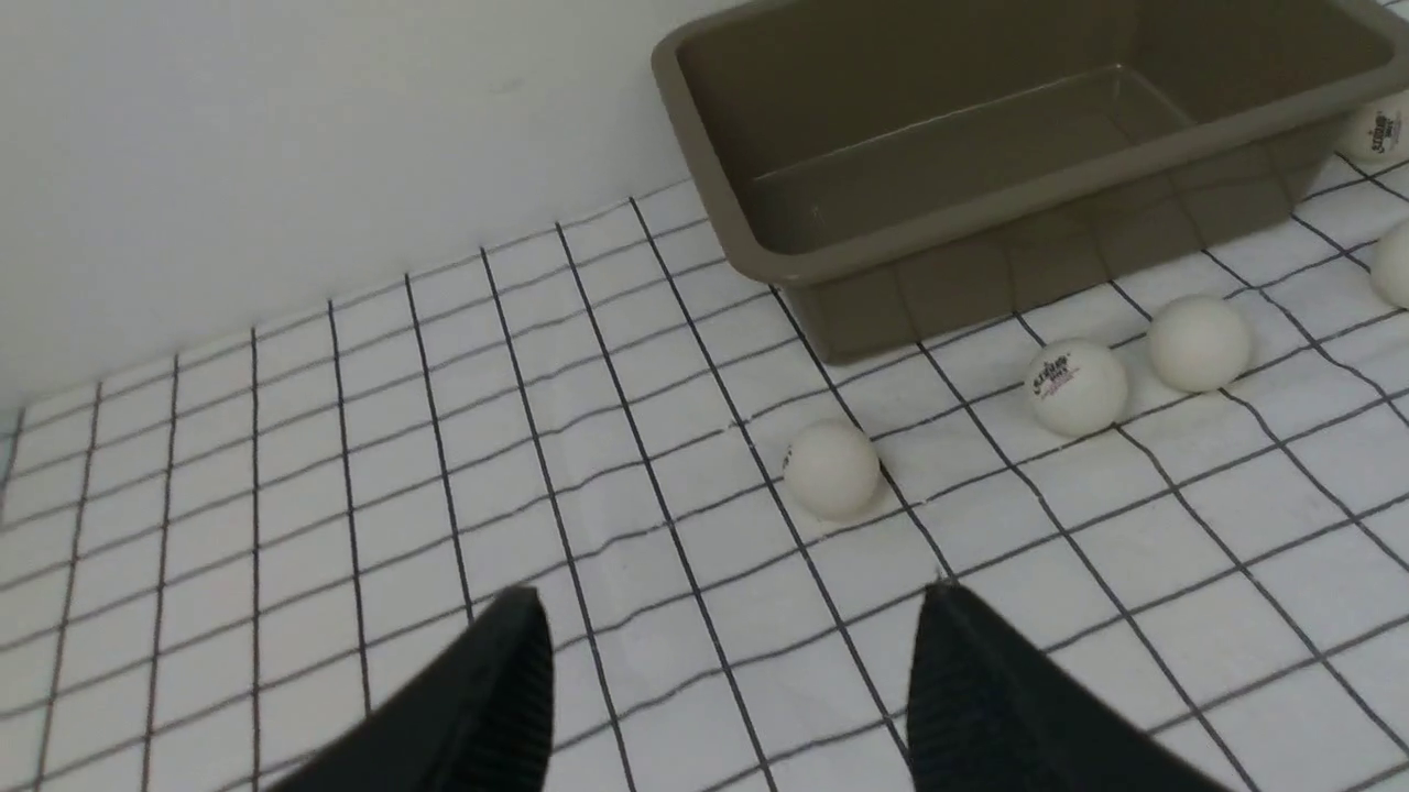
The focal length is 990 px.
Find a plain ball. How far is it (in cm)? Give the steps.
Pixel: (1201, 333)
Opposite edges: (1200, 295), (1200, 392)
Apparent size = 392 − 295 = 97 px
Real size ≈ 4.0 cm
Distance = focal length × real size / apparent size = 990 × 4.0 / 97 = 40.8 cm
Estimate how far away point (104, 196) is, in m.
0.515
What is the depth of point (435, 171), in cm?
55.8
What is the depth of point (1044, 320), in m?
0.470
